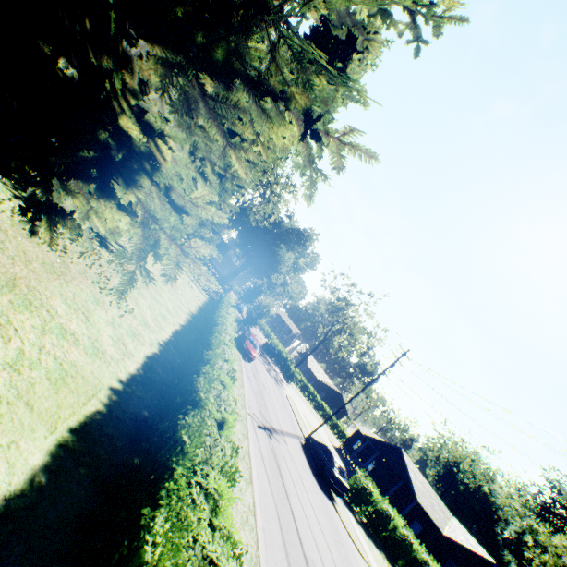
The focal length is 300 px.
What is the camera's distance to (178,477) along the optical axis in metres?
3.61

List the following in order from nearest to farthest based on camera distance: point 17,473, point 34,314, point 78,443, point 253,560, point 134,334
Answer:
point 17,473 → point 78,443 → point 34,314 → point 253,560 → point 134,334

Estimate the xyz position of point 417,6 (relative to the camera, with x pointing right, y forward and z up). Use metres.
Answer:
(3.00, 6.53, 6.20)

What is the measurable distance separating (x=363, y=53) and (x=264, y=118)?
14.2m

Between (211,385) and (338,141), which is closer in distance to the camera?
(338,141)

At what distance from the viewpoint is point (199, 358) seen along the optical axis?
383 inches

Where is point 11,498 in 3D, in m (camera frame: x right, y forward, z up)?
(-3.26, 3.56, -2.57)

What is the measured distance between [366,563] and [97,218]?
2034 cm

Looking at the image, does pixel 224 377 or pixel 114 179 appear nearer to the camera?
pixel 114 179

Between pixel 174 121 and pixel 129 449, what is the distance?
6.08 meters

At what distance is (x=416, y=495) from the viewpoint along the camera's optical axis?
27774 mm

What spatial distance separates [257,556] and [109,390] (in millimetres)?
5255

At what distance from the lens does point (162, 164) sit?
3.99 m

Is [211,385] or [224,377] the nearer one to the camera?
[211,385]

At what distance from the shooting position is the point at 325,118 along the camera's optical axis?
15.9 ft

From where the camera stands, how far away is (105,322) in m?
8.43

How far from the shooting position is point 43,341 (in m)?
5.77

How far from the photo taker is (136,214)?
5.86 metres

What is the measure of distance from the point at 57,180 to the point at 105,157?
82cm

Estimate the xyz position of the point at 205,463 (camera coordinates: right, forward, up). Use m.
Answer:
(-1.14, 4.35, -2.62)

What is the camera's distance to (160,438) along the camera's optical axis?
209 inches

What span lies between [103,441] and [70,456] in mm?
821

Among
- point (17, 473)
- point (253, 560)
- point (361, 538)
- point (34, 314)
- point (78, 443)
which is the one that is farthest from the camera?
point (361, 538)
